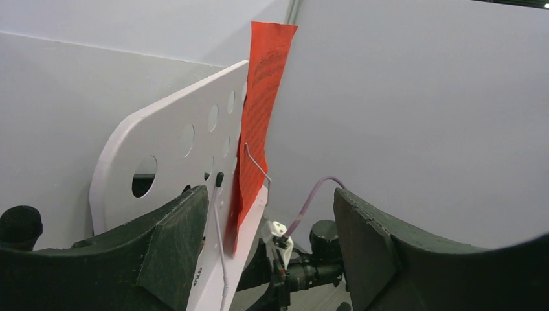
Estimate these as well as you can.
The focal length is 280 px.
What's the camera's distance to pixel (378,100) in centimeters? Leave out the unit. 90.0
How far away from the viewer does pixel (81,138) sit in centimeters? Leave out the unit. 69.1
Depth to pixel (324,153), please. (in centimeters) Leave out the unit. 103.5
Pixel (191,59) is further than pixel (120,13) by how much in centimeters? Leave out the unit. 18.4
Say the depth of pixel (517,56). (in centimeters) Leave out the unit. 68.4
